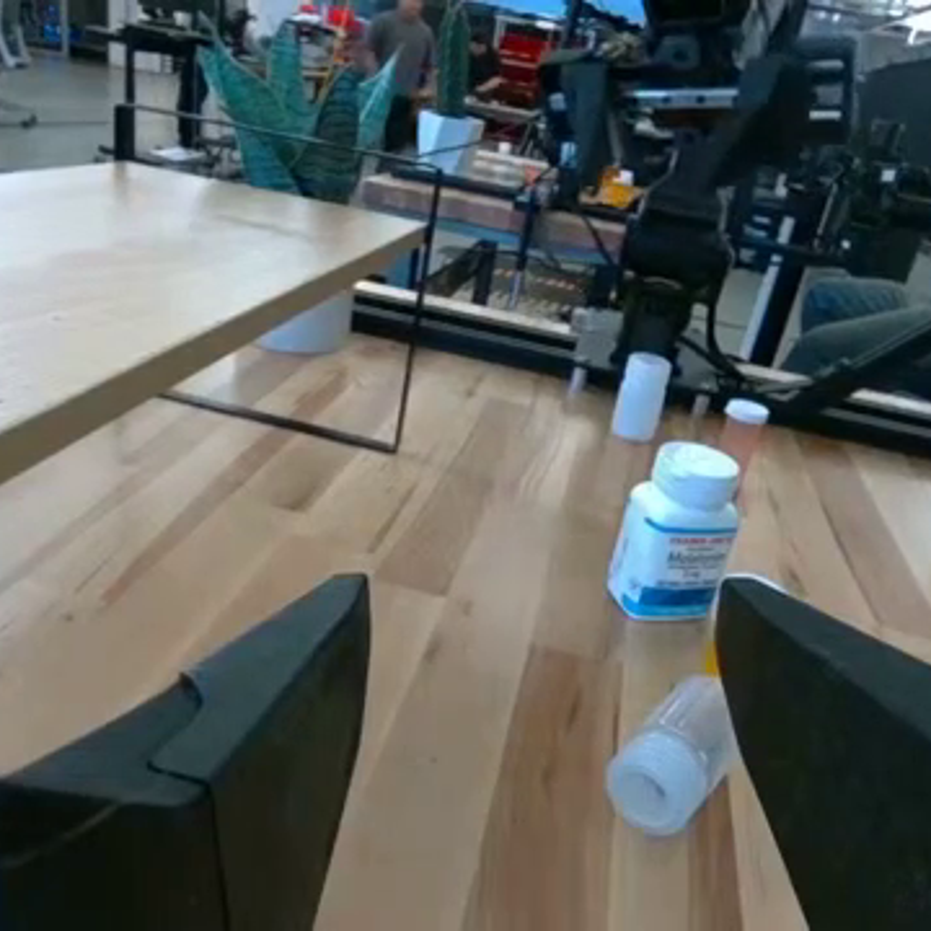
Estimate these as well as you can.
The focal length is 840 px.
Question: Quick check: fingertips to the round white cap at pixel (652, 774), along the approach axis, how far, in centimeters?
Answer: Approximately 14.1 cm.

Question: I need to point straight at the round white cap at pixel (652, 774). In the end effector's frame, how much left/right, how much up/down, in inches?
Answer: 1.9 in right / 5.6 in down.

